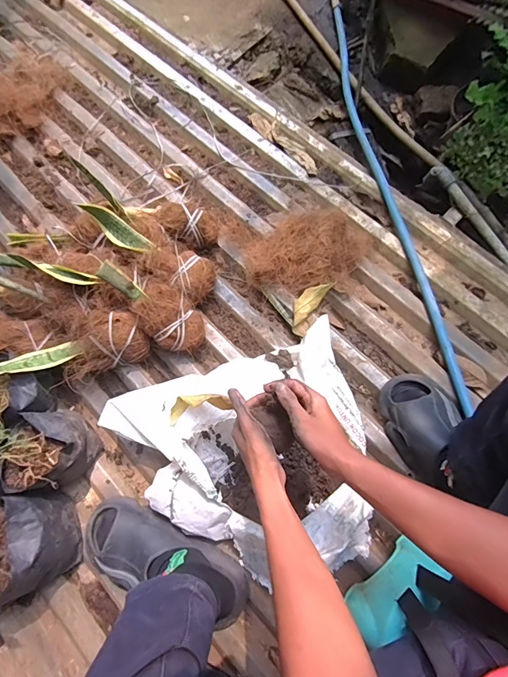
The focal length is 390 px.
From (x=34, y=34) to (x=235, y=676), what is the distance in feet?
5.159

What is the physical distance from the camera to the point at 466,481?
0.551m

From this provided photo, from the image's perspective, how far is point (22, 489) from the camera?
59.2cm

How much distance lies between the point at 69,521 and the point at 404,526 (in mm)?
532

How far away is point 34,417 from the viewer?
622 mm

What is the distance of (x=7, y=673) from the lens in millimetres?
611

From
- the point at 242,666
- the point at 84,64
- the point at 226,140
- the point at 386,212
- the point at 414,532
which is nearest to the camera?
the point at 414,532

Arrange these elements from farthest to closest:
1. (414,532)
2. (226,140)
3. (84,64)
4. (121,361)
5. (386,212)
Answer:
(84,64) > (226,140) > (386,212) > (121,361) > (414,532)

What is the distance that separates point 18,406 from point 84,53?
987 mm

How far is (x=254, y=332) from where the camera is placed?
78.0 centimetres

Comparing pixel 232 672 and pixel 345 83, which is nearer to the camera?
pixel 232 672

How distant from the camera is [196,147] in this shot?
37.16 inches

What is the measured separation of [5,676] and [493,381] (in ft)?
3.174

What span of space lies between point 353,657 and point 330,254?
2.057ft

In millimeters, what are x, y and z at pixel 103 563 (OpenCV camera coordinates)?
(-242, 361, 613)

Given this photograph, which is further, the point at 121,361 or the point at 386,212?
the point at 386,212

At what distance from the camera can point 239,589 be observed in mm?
605

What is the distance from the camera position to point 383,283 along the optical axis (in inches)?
31.49

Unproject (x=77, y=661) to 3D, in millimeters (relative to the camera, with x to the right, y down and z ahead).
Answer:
(-285, 523, 614)

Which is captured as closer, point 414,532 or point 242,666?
point 414,532

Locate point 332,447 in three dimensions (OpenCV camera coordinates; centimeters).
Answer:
(9.4, 13.0, 46.1)

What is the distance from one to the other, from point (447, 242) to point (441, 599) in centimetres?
65.4

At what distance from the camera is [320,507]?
2.084ft
